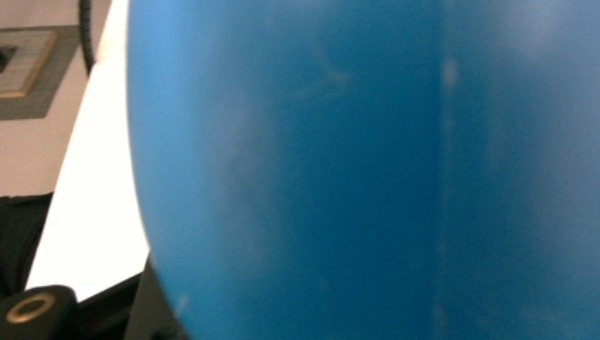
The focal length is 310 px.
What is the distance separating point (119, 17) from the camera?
0.389 metres

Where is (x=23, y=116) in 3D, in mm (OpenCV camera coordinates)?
(-1016, -194, 1124)

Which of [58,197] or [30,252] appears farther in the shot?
[30,252]

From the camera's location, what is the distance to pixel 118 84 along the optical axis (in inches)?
12.58

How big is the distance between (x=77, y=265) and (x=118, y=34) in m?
0.281

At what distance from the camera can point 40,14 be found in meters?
1.443

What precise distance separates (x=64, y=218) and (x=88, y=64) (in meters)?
0.191

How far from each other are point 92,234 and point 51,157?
1036 millimetres

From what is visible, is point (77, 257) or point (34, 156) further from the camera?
point (34, 156)

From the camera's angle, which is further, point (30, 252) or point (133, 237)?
point (30, 252)

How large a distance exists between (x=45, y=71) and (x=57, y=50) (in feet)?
0.435

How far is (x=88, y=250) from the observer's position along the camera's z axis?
0.222 meters

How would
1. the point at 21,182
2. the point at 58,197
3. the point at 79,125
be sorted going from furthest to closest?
the point at 21,182
the point at 79,125
the point at 58,197

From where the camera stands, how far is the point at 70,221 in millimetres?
235

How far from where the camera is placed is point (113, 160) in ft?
0.876

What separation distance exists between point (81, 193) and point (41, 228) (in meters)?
0.154

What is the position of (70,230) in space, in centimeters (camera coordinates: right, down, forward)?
(-17.3, 4.6, 23.1)

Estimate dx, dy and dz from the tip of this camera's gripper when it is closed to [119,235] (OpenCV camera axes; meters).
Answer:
(-0.143, 0.043, 0.116)

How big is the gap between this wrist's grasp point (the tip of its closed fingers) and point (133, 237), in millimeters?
180

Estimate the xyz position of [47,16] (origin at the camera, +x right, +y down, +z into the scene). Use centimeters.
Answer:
(-118.6, -72.1, 143.9)

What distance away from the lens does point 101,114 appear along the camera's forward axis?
0.297 meters

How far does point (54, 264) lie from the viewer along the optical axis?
217 mm

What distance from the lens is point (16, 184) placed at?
37.80 inches

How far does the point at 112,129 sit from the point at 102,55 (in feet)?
0.382

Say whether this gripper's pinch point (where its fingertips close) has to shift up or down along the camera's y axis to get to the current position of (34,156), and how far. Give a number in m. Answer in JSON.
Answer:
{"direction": "up", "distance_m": 0.050}

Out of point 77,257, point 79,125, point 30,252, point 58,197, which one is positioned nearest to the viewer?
point 77,257
